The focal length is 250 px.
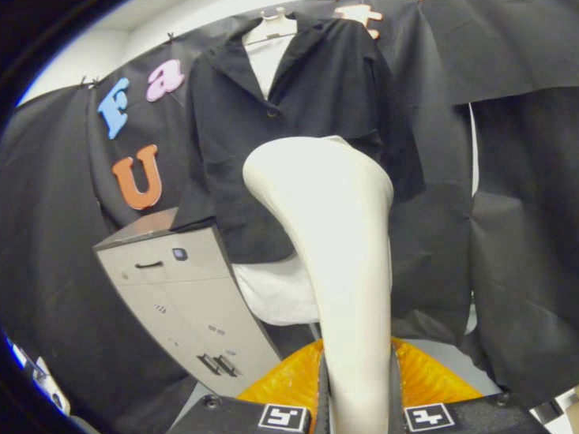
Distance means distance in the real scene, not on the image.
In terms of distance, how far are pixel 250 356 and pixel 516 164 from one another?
3.790 ft

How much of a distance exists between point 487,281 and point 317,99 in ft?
3.17

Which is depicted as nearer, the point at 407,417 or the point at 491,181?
the point at 407,417

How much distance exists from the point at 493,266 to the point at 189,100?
1.19 meters

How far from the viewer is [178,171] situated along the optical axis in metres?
1.03

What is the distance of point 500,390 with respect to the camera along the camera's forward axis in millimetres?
558

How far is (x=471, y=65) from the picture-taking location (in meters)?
0.51

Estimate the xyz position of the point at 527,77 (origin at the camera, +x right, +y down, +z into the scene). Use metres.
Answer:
(0.524, -0.437, 0.314)

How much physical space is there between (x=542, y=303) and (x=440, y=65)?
110.7 centimetres

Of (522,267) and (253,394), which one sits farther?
(522,267)

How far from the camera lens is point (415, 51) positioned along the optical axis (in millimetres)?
760

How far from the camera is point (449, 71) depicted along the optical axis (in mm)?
655

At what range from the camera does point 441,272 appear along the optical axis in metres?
0.97

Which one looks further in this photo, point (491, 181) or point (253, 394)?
point (491, 181)

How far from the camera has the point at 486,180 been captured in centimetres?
75.0

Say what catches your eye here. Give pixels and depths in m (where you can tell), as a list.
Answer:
- grey filing cabinet [186,298]: 0.657 m
- white mannequin form [268,46]
- cream garment steamer [340,267]
- black jacket [292,109]: 0.455 m
- white garment hem [276,290]: 0.521 m

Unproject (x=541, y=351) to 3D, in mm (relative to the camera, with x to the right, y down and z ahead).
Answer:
(838, 545, 418)

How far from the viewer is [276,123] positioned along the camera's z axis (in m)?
0.46
